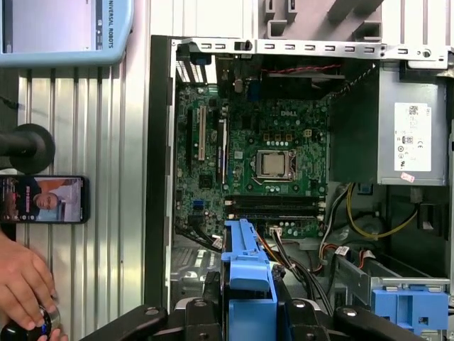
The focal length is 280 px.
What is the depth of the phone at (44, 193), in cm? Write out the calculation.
True size ≈ 7.8 cm
Endpoints: (44, 223), (45, 175)
Apparent size = √((45 − 44)² + (223 − 175)²) = 48 px
Depth = focal length × true size / apparent size = 280 × 7.8 / 48 = 45.5 cm
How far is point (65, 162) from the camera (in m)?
0.469
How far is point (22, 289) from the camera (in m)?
0.423
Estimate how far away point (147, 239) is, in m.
0.295
